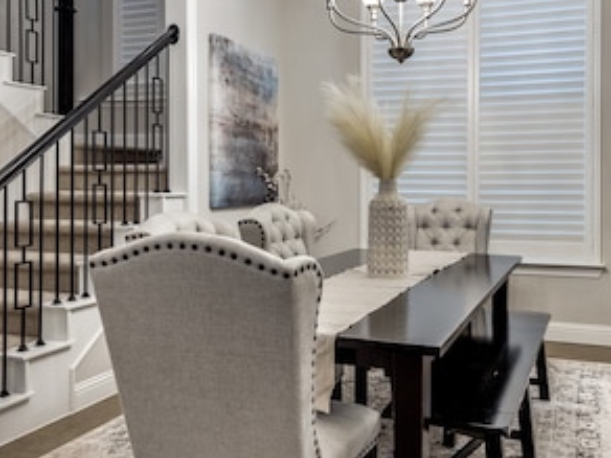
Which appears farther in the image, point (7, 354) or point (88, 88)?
point (88, 88)

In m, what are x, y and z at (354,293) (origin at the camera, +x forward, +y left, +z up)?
(2.55, -0.19, -0.24)

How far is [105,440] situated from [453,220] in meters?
2.28

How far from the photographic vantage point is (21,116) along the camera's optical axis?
4782 millimetres

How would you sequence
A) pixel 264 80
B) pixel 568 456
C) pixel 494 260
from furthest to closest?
pixel 264 80 > pixel 494 260 > pixel 568 456

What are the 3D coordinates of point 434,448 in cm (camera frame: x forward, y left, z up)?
(296, -56, -94)

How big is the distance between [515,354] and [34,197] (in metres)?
3.34

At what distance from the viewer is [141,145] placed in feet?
18.1

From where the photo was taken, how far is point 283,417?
1616 mm

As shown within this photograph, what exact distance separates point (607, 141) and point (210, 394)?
3.92m

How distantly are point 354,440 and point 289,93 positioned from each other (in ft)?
13.2

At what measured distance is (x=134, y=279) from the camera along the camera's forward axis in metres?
1.62

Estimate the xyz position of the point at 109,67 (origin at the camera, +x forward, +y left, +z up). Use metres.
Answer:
(5.74, 1.64, 1.36)

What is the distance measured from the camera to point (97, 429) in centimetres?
331

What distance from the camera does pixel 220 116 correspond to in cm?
459

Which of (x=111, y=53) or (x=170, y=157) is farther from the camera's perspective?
(x=111, y=53)

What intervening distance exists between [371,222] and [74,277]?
1670mm

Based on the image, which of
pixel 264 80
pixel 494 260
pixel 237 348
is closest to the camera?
pixel 237 348

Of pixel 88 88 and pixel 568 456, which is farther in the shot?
pixel 88 88

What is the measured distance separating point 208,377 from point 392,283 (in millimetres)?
1271

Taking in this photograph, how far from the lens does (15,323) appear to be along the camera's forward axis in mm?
3681

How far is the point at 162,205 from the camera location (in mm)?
4104

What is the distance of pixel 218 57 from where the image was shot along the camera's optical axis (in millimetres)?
4533
